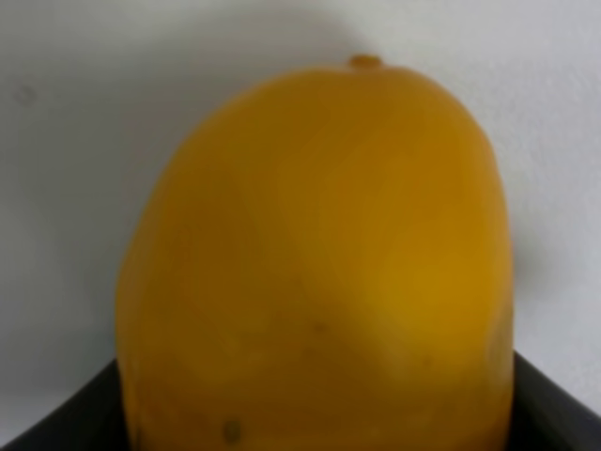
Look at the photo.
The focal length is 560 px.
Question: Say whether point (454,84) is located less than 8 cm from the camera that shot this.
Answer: no

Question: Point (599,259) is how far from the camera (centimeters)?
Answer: about 11.7 cm

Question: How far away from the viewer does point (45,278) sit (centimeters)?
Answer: about 11.2 cm

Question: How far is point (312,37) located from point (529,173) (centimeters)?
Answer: about 4.9 cm

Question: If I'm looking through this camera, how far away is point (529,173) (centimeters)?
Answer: about 11.1 cm

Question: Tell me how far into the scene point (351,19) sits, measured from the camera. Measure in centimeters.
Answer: about 10.2 cm

